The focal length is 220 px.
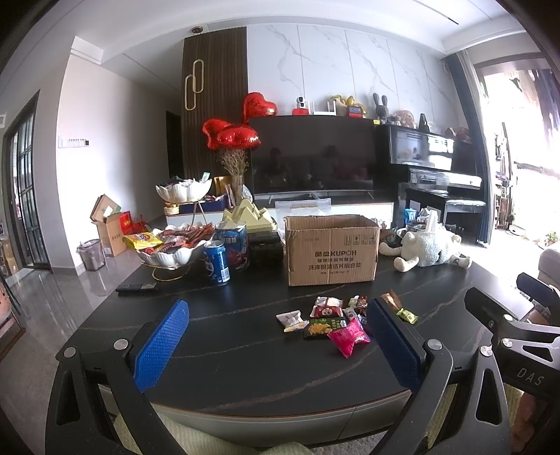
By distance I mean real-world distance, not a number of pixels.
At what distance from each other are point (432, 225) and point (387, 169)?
54.57 inches

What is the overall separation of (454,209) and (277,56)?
222.8 cm

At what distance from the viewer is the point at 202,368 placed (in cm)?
30.1

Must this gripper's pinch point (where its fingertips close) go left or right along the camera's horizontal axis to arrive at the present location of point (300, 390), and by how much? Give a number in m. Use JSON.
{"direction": "right", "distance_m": 0.035}

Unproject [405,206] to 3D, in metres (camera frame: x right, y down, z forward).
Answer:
(1.459, -0.360, 2.118)

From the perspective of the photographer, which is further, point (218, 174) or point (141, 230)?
point (141, 230)

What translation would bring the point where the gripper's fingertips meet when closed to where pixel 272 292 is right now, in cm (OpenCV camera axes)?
(-1.3, 10.1, 39.3)

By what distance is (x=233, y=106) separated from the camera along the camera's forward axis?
66.56 inches

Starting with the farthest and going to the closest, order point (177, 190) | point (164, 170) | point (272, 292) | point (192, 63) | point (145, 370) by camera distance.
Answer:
point (164, 170), point (192, 63), point (177, 190), point (272, 292), point (145, 370)

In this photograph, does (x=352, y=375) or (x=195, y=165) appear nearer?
(x=352, y=375)

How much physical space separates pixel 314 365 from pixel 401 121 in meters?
2.310

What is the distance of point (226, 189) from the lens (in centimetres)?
172.4

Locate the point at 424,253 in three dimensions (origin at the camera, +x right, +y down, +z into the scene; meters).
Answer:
(0.451, 0.048, 0.547)

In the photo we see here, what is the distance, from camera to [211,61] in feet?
4.910

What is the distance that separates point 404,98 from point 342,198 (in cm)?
143.1

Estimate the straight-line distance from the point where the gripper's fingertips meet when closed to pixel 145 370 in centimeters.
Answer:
8.8

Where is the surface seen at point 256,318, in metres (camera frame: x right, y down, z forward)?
(-0.044, 0.172, 0.434)

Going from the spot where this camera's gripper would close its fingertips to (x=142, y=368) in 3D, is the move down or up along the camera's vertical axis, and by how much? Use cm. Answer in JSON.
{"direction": "down", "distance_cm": 1.9}

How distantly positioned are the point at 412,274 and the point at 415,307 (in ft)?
0.538

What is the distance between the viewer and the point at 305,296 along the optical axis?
1.640 ft

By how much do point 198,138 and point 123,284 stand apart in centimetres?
165.0

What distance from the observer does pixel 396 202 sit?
166.2 centimetres

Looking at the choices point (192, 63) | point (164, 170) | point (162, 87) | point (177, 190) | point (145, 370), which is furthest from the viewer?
point (164, 170)

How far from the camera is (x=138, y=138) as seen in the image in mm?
2454

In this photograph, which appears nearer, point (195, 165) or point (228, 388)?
point (228, 388)

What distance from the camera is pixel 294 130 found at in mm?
1701

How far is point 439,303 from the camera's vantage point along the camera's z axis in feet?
1.296
